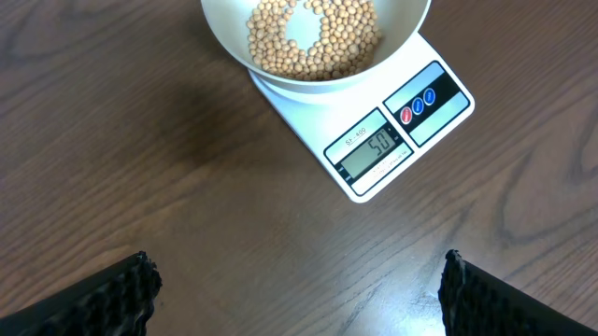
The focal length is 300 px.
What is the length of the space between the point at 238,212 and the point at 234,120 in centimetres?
9.3

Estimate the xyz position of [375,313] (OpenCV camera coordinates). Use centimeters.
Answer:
(6.9, 13.7, 28.4)

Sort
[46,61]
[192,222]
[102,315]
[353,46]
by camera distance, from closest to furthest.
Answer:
1. [102,315]
2. [353,46]
3. [192,222]
4. [46,61]

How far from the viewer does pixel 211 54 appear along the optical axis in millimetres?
323

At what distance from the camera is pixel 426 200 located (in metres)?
0.30

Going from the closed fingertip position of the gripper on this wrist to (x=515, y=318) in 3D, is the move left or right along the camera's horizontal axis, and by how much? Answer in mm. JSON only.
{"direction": "right", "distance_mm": 49}

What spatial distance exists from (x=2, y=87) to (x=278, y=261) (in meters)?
0.35

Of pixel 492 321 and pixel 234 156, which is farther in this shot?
pixel 234 156

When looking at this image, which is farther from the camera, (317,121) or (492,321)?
(317,121)

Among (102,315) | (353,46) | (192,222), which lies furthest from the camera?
(192,222)

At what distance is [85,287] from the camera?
0.07m

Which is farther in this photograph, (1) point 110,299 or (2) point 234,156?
(2) point 234,156

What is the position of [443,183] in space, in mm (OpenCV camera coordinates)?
(140, 15, 299)

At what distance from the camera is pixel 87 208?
0.995 feet

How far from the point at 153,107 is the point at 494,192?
35.6 centimetres

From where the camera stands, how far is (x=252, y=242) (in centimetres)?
29.6

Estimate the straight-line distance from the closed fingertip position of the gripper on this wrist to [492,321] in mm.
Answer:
53

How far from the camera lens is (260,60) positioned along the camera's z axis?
0.27 m

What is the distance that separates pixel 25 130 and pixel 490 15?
1.667ft

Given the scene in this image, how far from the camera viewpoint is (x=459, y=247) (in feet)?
0.95

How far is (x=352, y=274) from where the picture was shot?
289 mm

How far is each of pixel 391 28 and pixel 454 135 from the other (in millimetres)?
126

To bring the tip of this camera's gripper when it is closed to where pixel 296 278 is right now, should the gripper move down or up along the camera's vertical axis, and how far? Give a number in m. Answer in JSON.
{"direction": "down", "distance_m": 0.072}

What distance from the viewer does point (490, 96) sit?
30.9cm

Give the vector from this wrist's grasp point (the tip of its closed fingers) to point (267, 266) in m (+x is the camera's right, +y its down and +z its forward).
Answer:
(-0.032, 0.061, 0.197)

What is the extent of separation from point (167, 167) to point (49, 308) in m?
0.26

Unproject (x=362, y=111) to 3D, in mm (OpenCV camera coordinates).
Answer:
(57, -53, 287)
